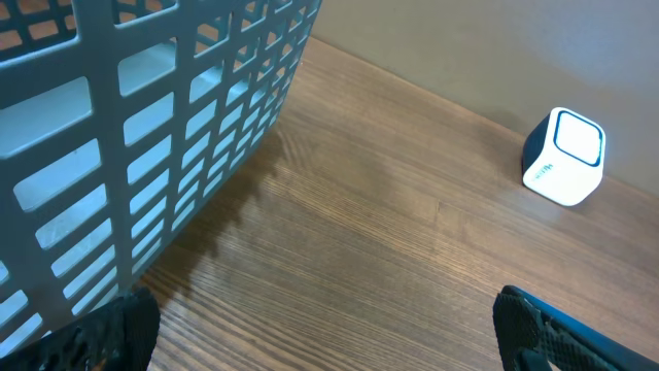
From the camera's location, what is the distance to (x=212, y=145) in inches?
8.12

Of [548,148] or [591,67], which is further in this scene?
[591,67]

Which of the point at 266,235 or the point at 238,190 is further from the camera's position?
the point at 238,190

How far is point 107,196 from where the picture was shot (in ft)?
0.415

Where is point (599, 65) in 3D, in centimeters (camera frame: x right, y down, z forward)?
(41.6, -18.7, 51.2)

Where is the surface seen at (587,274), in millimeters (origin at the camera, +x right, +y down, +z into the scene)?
(316, 109, 407)

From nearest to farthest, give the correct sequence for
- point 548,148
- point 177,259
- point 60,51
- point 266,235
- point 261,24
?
point 60,51 → point 261,24 → point 177,259 → point 266,235 → point 548,148

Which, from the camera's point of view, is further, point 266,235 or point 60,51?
point 266,235

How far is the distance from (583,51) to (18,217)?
0.666 metres

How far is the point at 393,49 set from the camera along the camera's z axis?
595 mm

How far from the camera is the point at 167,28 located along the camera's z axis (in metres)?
0.107

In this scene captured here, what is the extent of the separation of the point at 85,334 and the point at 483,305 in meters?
0.340

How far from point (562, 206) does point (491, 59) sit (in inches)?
10.29

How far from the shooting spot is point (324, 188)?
14.54 inches

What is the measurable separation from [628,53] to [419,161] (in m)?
0.361

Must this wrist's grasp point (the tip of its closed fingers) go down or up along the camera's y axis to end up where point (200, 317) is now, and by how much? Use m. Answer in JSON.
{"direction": "down", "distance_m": 0.063}

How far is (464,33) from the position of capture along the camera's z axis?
0.543 meters

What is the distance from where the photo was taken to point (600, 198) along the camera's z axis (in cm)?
54.4

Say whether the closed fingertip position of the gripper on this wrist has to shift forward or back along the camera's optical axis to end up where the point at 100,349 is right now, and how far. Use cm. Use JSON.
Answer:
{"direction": "back", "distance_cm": 2.4}

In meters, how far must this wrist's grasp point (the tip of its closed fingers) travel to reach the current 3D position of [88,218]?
0.095

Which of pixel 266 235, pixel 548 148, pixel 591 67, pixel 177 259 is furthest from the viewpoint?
pixel 591 67

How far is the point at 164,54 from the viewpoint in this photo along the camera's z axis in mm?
396

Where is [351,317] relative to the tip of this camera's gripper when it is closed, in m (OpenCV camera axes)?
(0.018, 0.076, 0.183)

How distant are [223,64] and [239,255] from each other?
0.175 meters

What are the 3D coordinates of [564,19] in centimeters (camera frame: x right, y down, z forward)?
(34.6, -24.7, 48.9)

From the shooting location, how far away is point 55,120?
300 mm

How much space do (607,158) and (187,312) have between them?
0.715m
